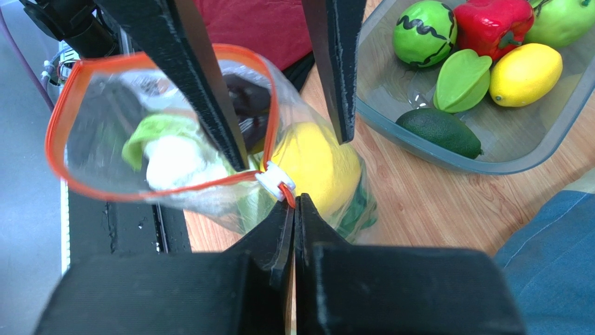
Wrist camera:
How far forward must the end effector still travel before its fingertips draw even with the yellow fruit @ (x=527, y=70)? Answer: 22.8 centimetres
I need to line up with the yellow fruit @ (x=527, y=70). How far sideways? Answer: 27.6 centimetres right
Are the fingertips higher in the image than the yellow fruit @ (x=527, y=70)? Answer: no
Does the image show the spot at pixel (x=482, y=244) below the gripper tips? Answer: yes
